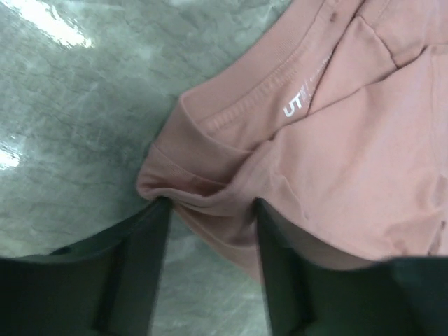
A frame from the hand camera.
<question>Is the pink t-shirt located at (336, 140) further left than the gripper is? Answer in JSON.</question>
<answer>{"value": false}</answer>
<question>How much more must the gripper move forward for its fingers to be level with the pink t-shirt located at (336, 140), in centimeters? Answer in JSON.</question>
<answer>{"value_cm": 5.6}</answer>
